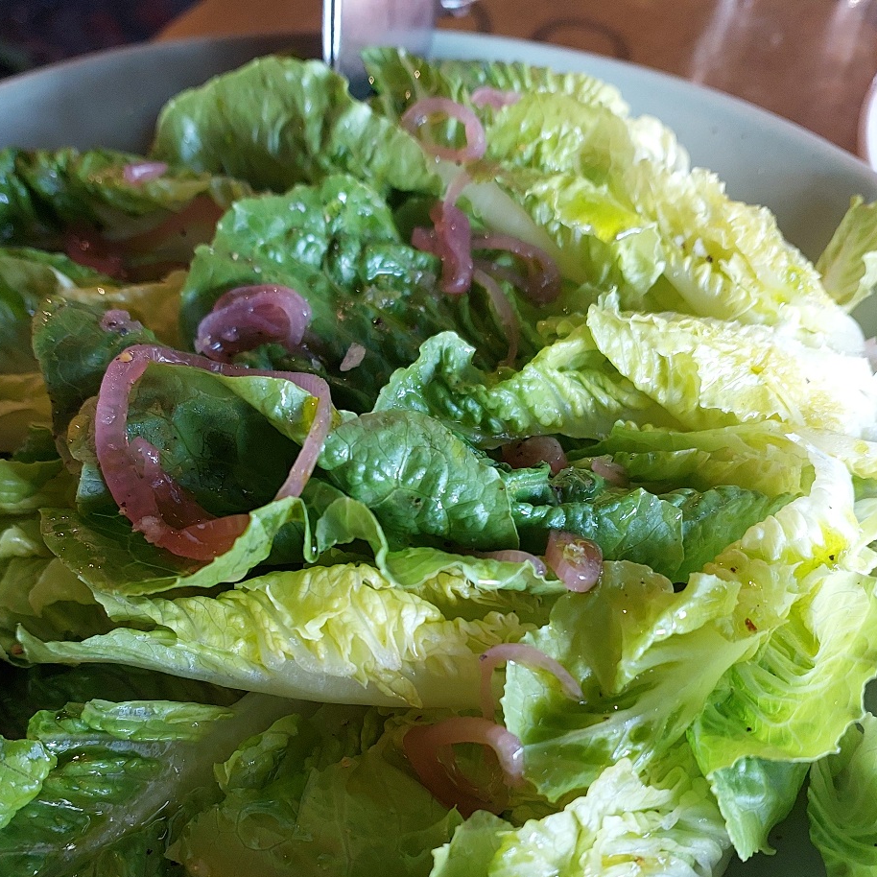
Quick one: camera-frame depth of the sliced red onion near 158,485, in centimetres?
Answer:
About 20.5 centimetres.
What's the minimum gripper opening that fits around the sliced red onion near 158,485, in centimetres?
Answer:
About 3.7 centimetres.
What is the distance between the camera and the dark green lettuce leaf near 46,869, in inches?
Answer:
About 8.3 inches.
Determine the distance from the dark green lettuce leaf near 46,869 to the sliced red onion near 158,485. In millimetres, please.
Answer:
About 68 millimetres.
